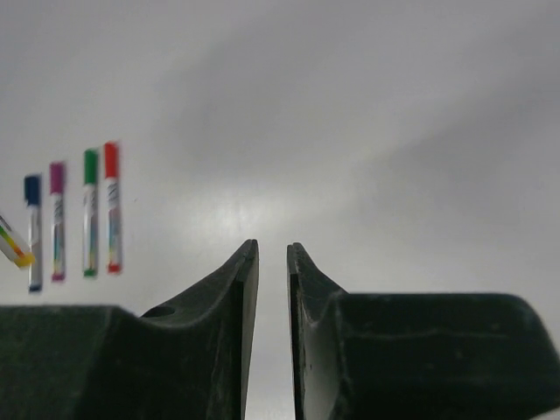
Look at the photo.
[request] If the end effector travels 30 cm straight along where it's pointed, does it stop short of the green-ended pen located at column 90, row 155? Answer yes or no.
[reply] No
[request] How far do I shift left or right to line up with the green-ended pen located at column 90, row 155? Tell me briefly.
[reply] 21.7 cm to the left or so.
